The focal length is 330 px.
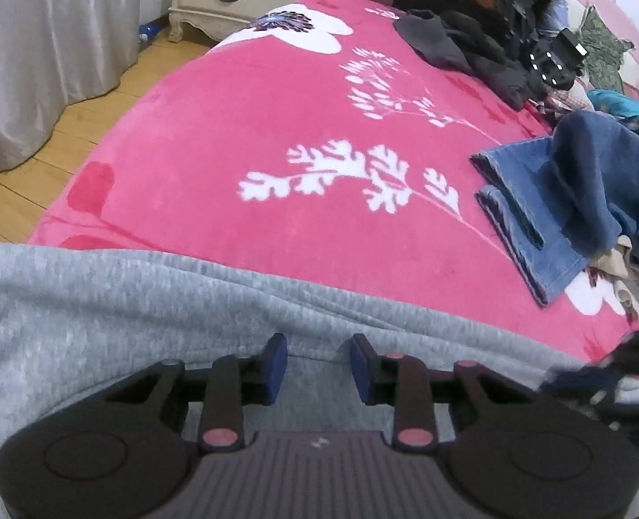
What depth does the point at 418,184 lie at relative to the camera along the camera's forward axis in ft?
0.863

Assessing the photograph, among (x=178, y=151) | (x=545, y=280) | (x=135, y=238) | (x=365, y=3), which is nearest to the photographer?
(x=135, y=238)

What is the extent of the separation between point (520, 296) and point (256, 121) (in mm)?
260

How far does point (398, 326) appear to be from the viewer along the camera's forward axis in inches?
6.39

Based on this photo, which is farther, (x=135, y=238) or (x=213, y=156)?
(x=213, y=156)

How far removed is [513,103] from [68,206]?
2.135 feet

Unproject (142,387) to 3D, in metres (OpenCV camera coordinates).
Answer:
(-0.050, 0.036, 0.079)

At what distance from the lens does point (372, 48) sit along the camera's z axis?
401mm

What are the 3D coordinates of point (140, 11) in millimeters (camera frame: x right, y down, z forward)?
(-729, -1021, 919)

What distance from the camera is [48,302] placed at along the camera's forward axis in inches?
4.74

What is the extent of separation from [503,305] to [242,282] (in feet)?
0.646

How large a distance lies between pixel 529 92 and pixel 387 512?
2.433 ft

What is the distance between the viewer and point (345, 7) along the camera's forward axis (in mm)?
498

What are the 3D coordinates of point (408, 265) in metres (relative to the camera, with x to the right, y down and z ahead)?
(0.059, 0.004, 0.217)

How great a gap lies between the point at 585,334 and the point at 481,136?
26.3 cm

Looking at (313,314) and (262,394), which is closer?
(262,394)

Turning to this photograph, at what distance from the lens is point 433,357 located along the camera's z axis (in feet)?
0.525

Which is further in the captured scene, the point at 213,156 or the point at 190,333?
the point at 213,156

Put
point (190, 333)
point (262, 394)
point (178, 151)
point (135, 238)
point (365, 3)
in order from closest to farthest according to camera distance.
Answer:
point (262, 394)
point (190, 333)
point (135, 238)
point (178, 151)
point (365, 3)

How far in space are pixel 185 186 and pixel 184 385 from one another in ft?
0.476

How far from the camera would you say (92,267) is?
0.132 m

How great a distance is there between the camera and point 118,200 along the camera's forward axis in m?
0.176

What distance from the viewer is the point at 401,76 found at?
1.227 ft
